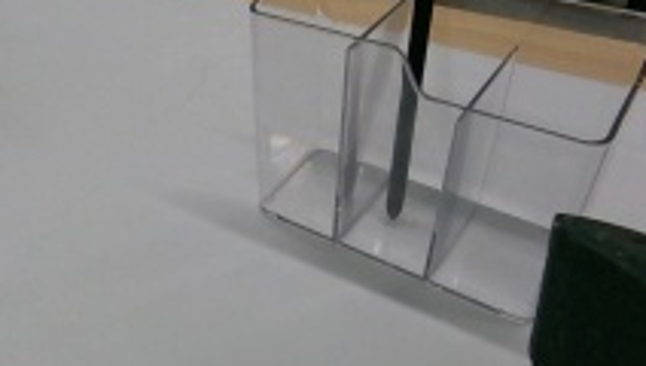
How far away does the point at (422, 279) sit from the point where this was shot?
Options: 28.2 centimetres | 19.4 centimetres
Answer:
28.2 centimetres
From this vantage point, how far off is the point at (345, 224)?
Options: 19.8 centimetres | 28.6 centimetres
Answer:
28.6 centimetres
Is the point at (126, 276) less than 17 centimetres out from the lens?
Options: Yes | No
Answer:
No
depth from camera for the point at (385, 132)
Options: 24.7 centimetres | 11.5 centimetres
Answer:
24.7 centimetres
